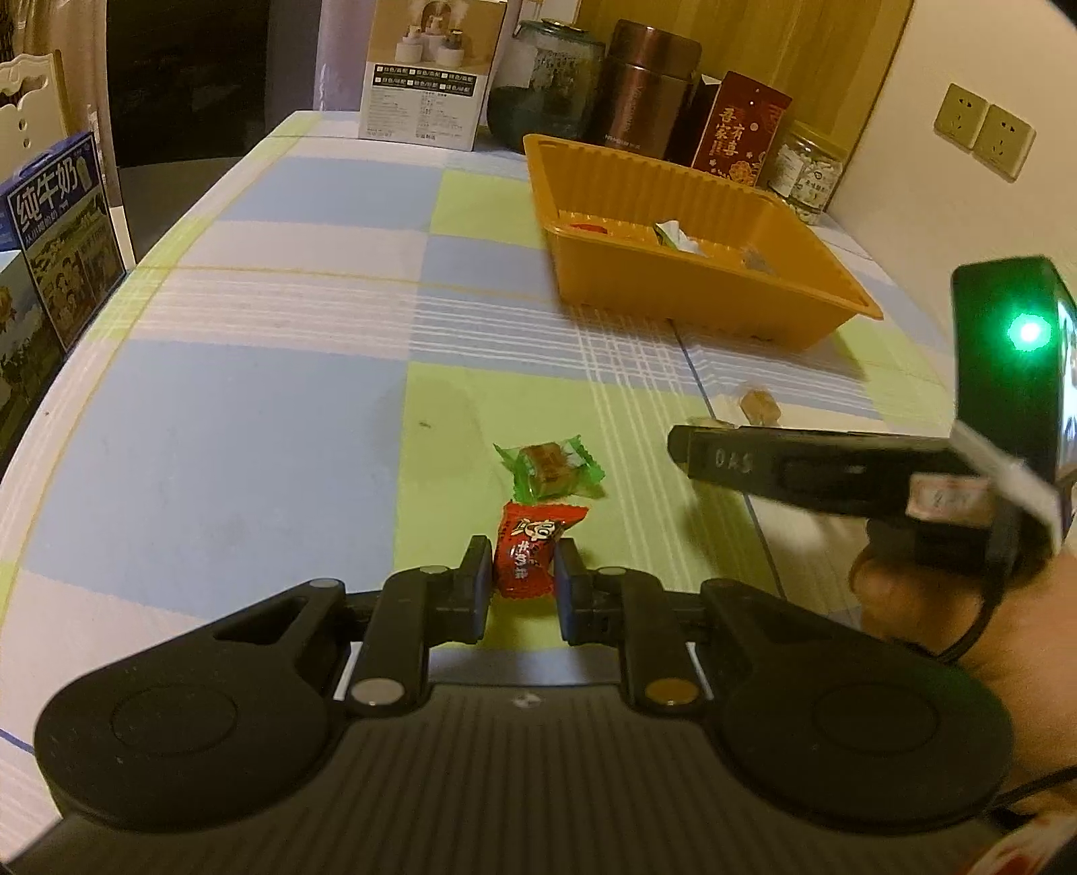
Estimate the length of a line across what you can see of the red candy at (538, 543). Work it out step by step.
Real size ≈ 3.2 cm
Endpoints: (530, 598), (545, 504)
Size in the image = √((545 - 530)² + (598 - 504)²) = 95 px
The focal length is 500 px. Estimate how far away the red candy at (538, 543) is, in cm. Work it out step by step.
Depth = focal length × real size / size in the image = 500 × 3.2 / 95 = 16.8 cm
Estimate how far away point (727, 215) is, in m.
0.443
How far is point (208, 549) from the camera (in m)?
0.164
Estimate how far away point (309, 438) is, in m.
0.212
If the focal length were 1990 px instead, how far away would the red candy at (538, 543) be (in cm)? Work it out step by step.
Depth = focal length × real size / size in the image = 1990 × 3.2 / 95 = 67.0 cm
